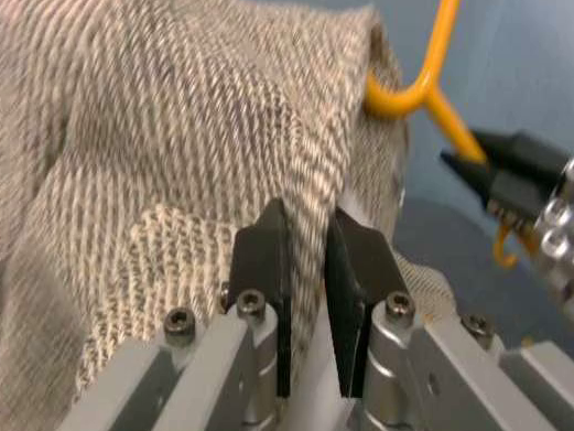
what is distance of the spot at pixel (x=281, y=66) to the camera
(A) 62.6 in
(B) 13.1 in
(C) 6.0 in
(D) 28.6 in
(C)
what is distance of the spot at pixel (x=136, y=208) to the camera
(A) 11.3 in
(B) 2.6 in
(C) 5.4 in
(C)
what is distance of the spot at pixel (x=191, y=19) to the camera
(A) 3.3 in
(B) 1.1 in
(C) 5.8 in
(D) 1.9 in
(C)
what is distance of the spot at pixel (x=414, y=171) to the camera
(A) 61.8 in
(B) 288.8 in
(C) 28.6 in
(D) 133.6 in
(C)
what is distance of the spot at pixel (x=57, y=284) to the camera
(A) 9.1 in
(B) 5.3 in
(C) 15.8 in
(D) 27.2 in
(B)
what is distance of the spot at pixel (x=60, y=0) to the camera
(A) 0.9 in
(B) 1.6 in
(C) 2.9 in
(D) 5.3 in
(D)
